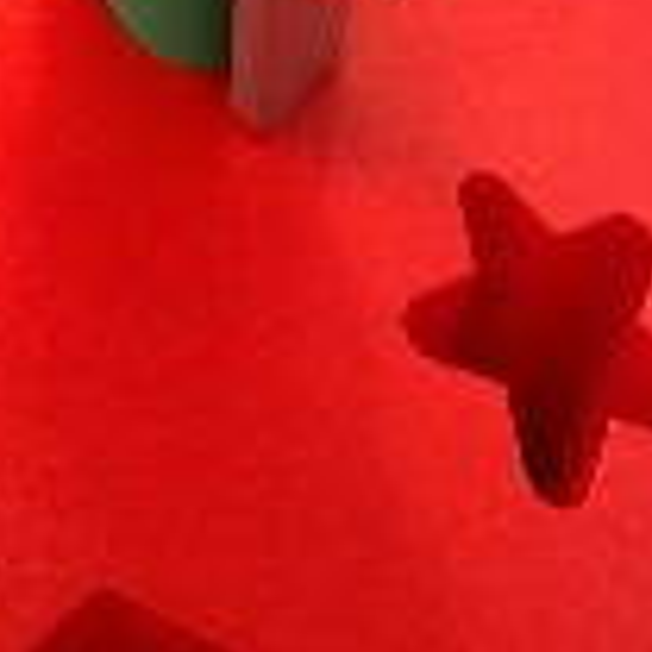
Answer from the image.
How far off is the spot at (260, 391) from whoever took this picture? 12.1 cm
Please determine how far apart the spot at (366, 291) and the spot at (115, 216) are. 3.4 cm
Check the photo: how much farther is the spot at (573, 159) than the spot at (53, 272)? 2.3 cm
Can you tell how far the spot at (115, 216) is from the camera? 12.8 cm
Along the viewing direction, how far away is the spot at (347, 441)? 12.0 cm
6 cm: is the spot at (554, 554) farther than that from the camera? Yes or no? yes
